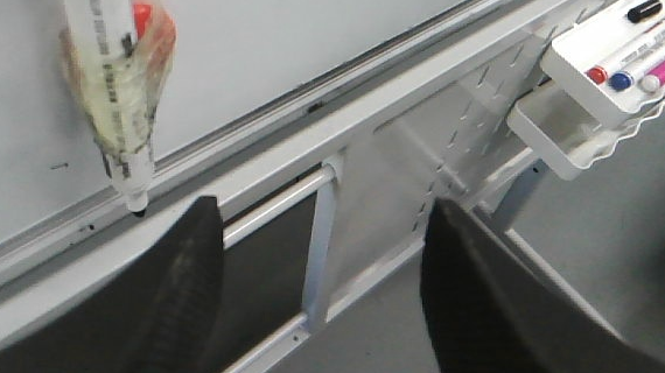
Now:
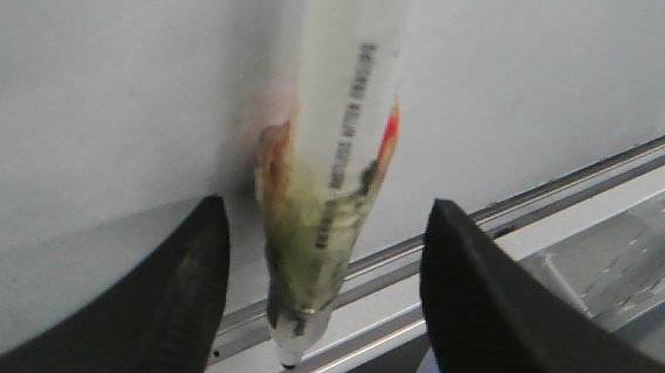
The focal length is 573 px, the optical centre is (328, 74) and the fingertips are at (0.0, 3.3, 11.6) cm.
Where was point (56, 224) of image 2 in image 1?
out of view
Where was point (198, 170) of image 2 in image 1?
[24, 69]
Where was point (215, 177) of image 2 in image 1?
[40, 75]
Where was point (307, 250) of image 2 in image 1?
[105, 105]
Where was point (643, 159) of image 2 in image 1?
[420, 38]
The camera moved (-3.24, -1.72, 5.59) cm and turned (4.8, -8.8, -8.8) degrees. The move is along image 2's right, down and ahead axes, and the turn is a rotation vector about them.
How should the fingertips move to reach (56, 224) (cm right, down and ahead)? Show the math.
Same point in image 1: out of view, so can't triangulate
Estimated depth ≈ 10.7 cm
Right of the camera = (x - centre x) × depth / focal length = (56 - 328) × 10.7 / 573 = -5.1 cm
Down from the camera = (y - centre y) × depth / focal length = (224 - 74) × 10.7 / 573 = 2.8 cm
Offset = (right, down, depth) - fingertips = (-5.1, 2.8, 10.7) - (0.0, 3.3, 11.6) = (-5.1, -0.5, -0.9) cm
Between the fingers? no
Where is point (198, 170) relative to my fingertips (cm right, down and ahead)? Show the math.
Same point in image 1: (24, 69)
Lens distortion: small
With the camera's turn undone = (24, 69) rotated by (-4.8, 8.8, 8.8) degrees = (129, 79)
Disparity in y = 79 - 170 = -91 px
Pixels from centre = 79 - 74 = 5 px
Depth = (focal length × move down - pixels from centre × move ahead) / disparity = (573 × (-1.72) - 5 × 5.59) / (-91) = (-985.56 - 27.95) / (-91) = -1013.51 / (-91) = 11.1 cm
Right of the camera = (x - centre x) × depth / focal length = (198 - 328) × 11.1 / 573 = -2.5 cm
Down from the camera = (y - centre y) × depth / focal length = (170 - 74) × 11.1 / 573 = 1.9 cm
Offset = (right, down, depth) - fingertips = (-2.5, 1.9, 11.1) - (0.0, 3.3, 11.6) = (-2.5, -1.4, -0.5) cm
Between the fingers? maybe
